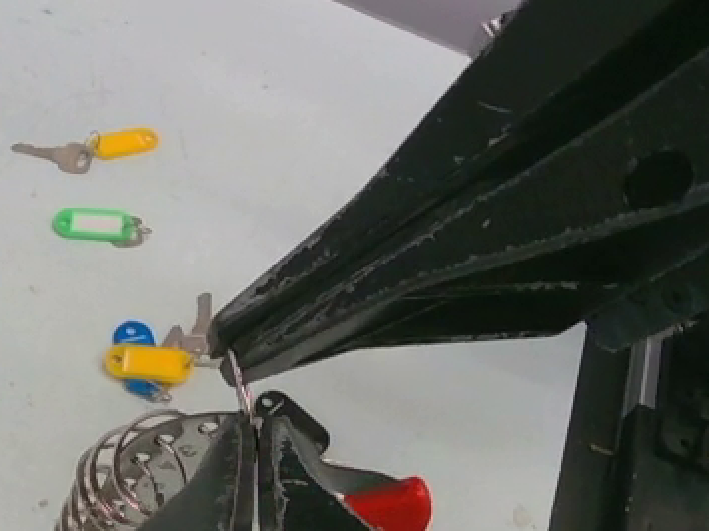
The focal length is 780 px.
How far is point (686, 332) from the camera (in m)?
0.509
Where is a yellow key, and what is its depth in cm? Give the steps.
Location: (148, 364)
Opposite edges: (104, 360), (190, 368)
Size in pixels = √((190 - 104)² + (368 - 360)²) = 86 px
Actual size ≈ 4.7 cm
Distance = focal length × actual size / size in pixels = 780 × 4.7 / 86 = 42.6 cm
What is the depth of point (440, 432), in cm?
45.2
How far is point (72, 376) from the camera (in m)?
0.427
